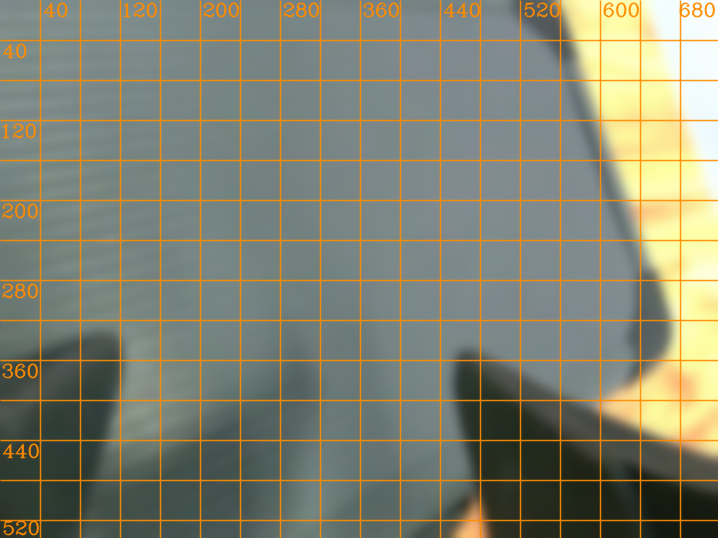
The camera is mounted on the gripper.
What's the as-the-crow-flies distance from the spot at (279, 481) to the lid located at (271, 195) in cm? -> 8.6 centimeters
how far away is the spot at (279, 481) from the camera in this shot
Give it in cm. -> 16.6 centimeters
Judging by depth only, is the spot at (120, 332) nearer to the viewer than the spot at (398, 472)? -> yes
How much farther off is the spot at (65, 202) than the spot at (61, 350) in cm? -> 2.2 centimeters
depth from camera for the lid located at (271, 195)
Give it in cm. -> 18.5 centimeters
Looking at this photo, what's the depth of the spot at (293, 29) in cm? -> 20.6 centimeters
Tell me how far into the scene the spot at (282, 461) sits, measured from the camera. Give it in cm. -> 16.8 centimeters
